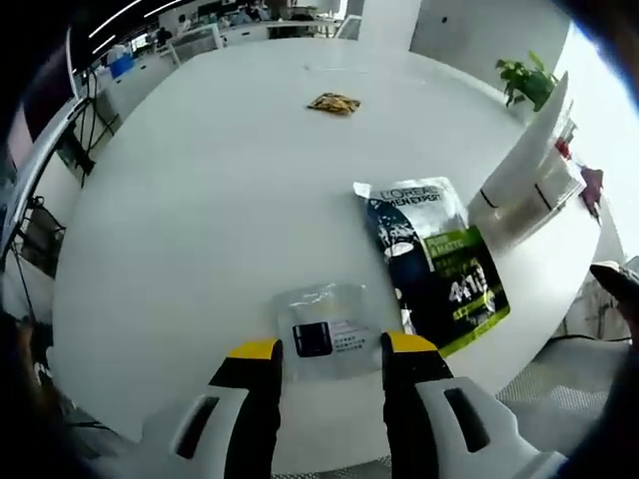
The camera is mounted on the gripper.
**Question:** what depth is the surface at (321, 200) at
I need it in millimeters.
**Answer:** Estimated at 176 mm.

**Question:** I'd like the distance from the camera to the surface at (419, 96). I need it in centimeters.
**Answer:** The depth is 32.4 cm.

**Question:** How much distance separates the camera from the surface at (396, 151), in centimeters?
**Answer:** Somewhere near 21.8 cm.

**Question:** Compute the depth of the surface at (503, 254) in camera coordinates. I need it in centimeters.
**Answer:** Around 16.5 cm.

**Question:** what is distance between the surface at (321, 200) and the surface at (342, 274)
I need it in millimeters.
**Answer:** Estimated: 67 mm.

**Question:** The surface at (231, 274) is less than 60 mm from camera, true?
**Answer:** nope

